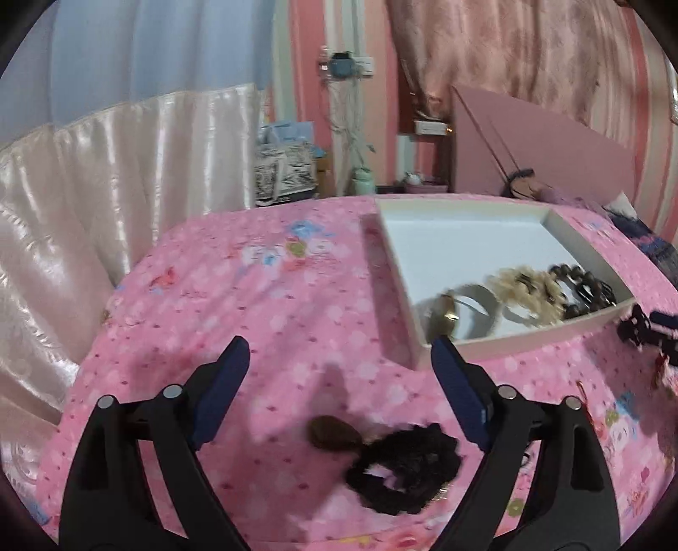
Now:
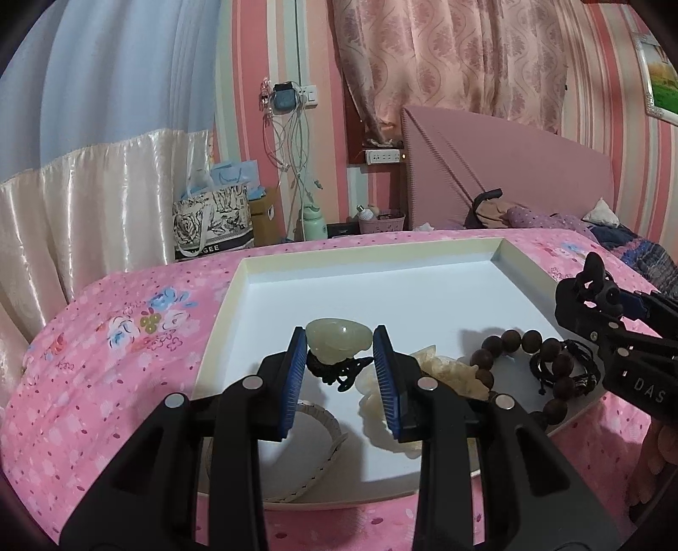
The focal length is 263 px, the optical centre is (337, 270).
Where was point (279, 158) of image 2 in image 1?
[334, 121]
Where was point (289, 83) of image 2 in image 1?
[347, 53]
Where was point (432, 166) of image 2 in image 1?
[474, 142]
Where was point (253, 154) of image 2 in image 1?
[308, 116]
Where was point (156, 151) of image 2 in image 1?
[244, 103]
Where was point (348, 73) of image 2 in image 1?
[403, 50]
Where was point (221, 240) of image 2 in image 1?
[293, 191]
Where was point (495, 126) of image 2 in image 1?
[533, 112]
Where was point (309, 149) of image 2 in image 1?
[363, 115]
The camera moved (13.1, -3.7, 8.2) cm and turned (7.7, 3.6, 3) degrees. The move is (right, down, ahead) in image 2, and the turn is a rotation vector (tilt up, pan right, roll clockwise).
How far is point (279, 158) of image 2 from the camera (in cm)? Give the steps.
Match in image 1: (334, 121)
Lens distortion: too large to triangulate
Estimated depth ~ 98.2 cm
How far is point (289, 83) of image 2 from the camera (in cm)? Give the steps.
Match in image 1: (347, 53)
Lens distortion: too large to triangulate
Estimated depth ~ 81.6 cm
